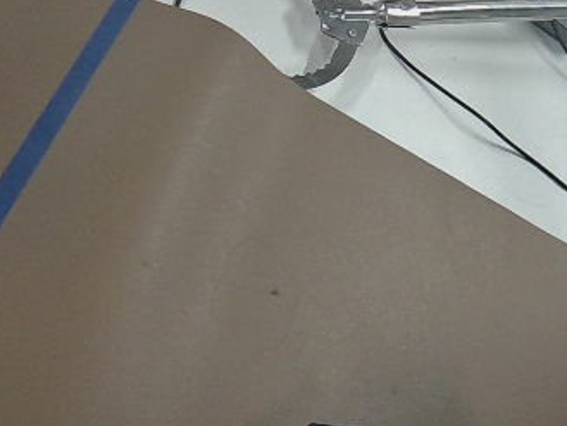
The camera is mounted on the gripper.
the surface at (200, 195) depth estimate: 36.6 cm
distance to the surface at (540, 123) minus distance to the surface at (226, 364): 33.9 cm
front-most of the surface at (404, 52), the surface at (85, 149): The surface at (85, 149)
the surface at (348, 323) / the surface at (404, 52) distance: 32.6 cm
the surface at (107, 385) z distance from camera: 31.3 cm
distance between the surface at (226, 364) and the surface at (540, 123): 44.1 cm
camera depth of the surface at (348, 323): 37.3 cm
